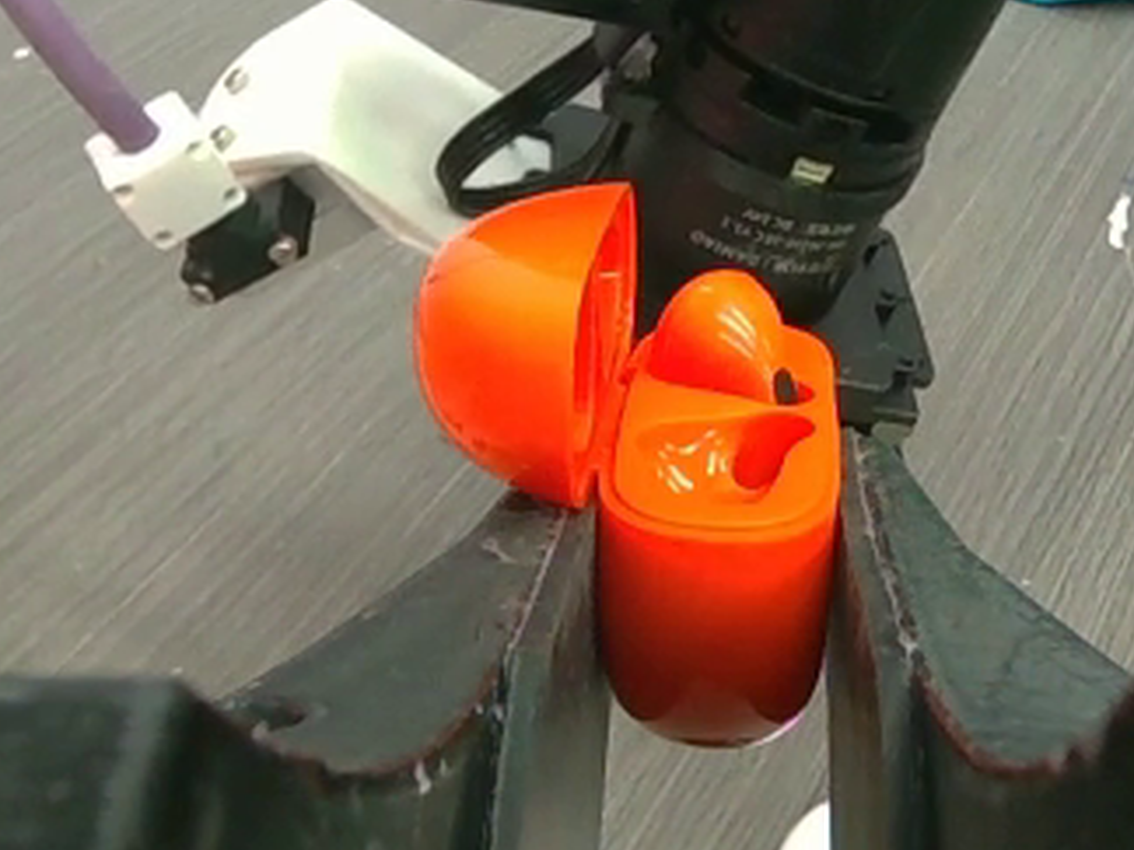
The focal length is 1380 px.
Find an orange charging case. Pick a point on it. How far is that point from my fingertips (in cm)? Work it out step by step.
Where the fingertips would meet: pixel (707, 458), depth ~ 14.9 cm
Orange charging case: pixel (694, 435), depth ~ 12.0 cm
Forward = object depth - fingertip depth = 12.0 - 14.9 = -2.9 cm
Right of the fingertips ~ -0.1 cm
Down from the fingertips ~ -0.5 cm
Total distance = sqrt(forward**2 + right**2 + down**2) = sqrt((-2.9)**2 + (-0.1)**2 + (-0.5)**2) = 2.9 cm
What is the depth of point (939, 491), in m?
0.392
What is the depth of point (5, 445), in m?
0.407
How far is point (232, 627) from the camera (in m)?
0.357
